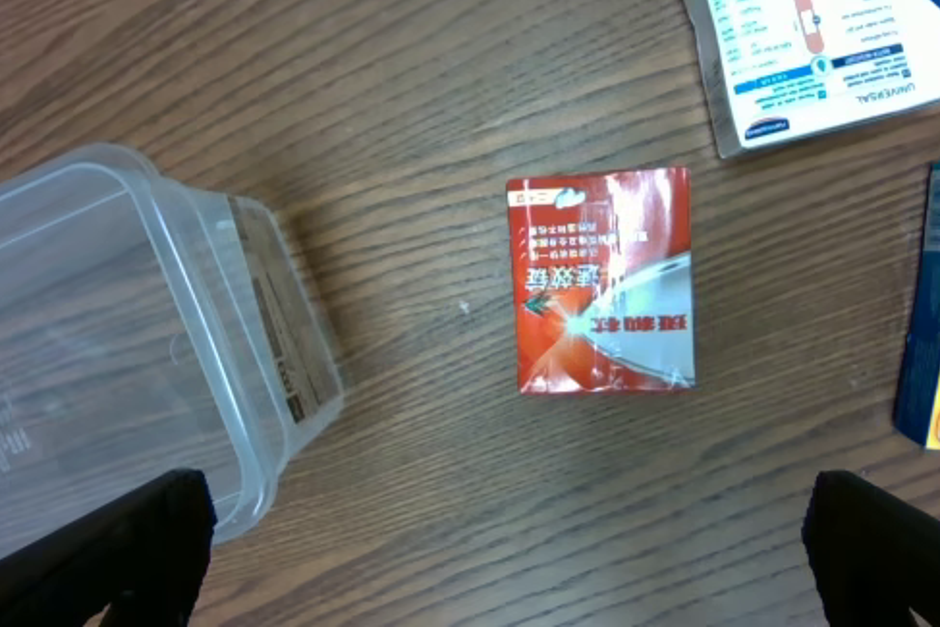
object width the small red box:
6.8 centimeters.
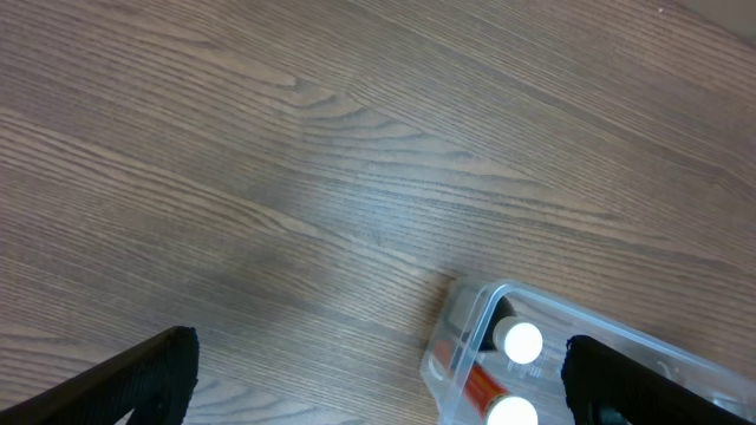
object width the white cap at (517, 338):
3.5 centimeters.
